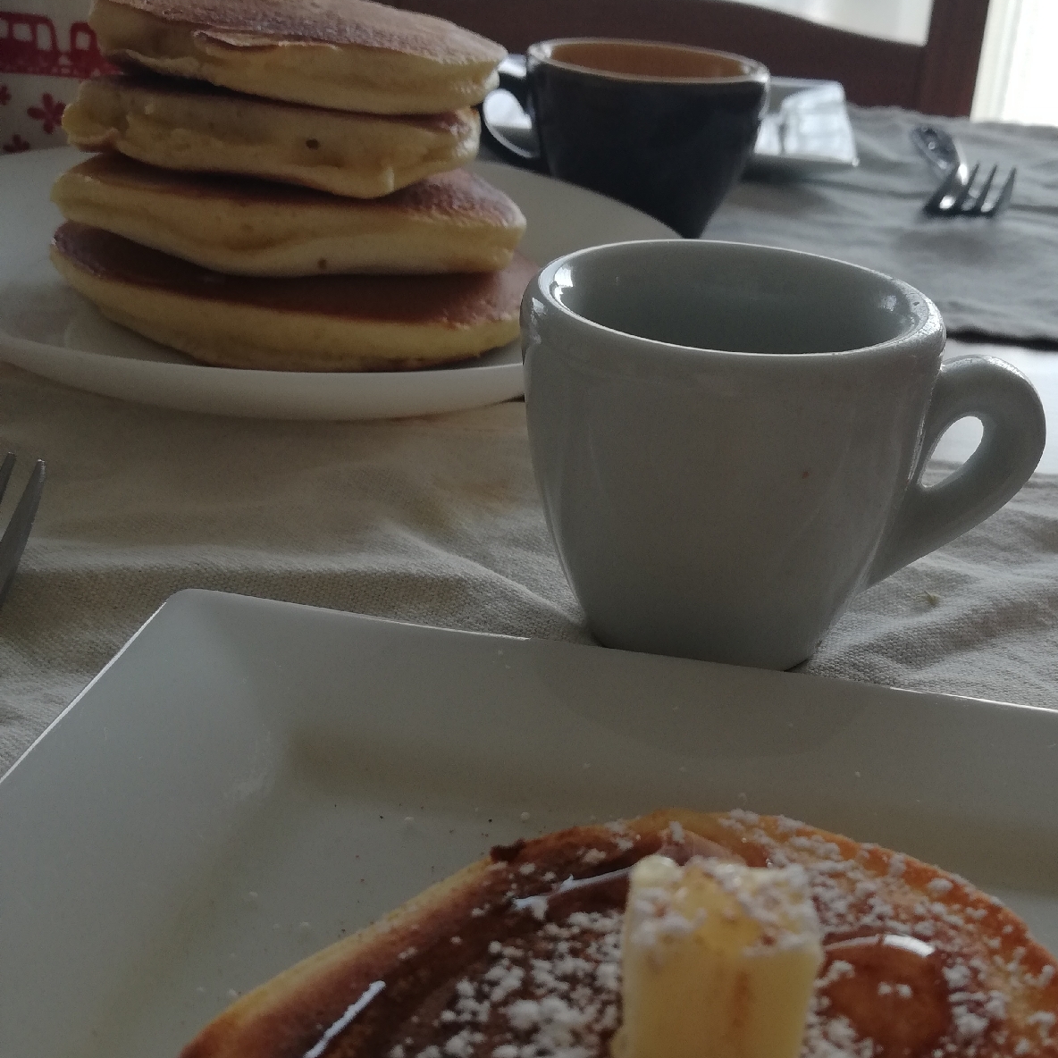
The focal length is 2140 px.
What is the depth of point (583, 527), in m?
0.323
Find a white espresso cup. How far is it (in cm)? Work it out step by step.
Pixel: (751, 439)
Endpoints: (529, 428), (1040, 453)
Span in pixels = sqrt((1040 - 529)^2 + (453 - 428)^2) = 512 px
True span: about 7.6 cm
Distance from the camera = focal length * true span / span in pixels = 2140 * 7.6 / 512 = 31.8 cm
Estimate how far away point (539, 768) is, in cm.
29.9
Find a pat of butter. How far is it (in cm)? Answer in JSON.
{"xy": [715, 977], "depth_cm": 24.8}
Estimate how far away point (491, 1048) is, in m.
0.258
